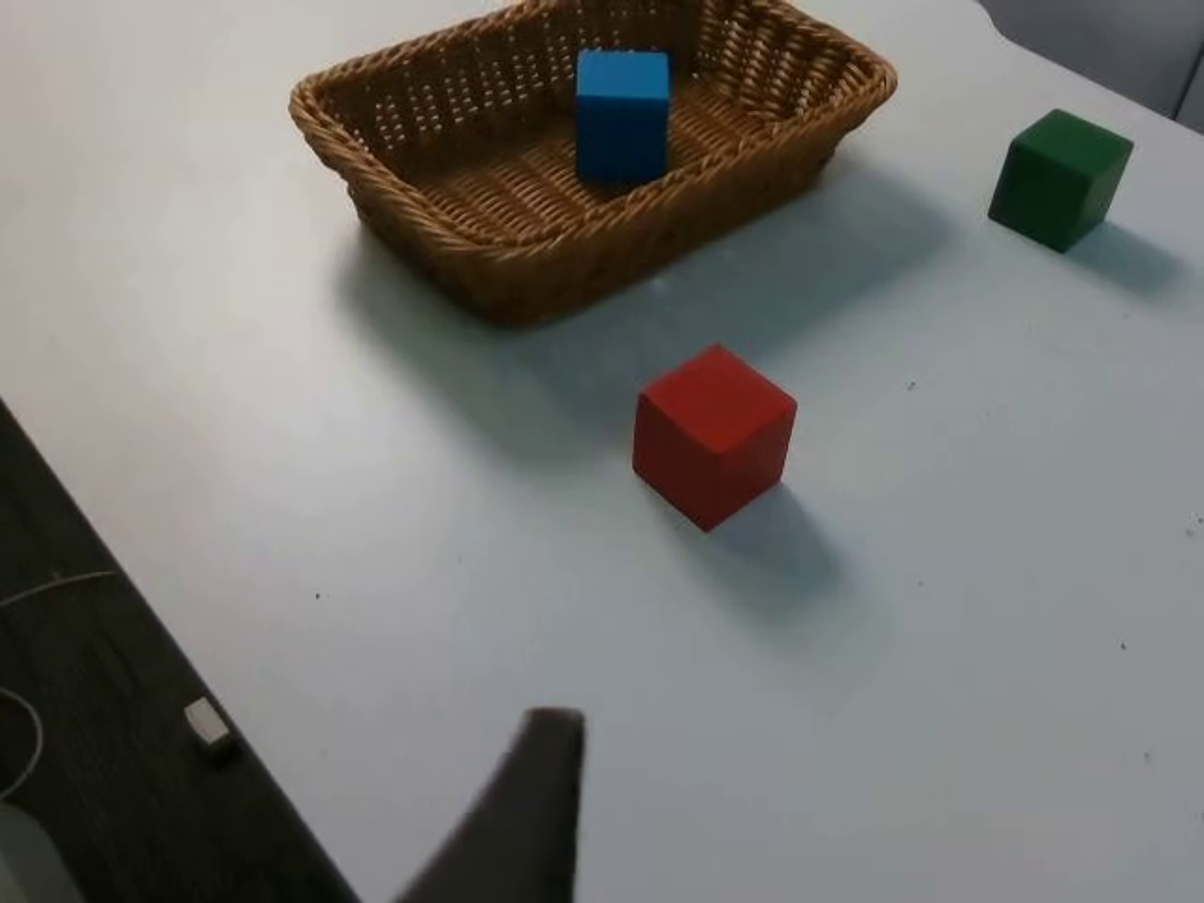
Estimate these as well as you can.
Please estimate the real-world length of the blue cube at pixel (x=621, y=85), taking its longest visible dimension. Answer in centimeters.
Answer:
7.0
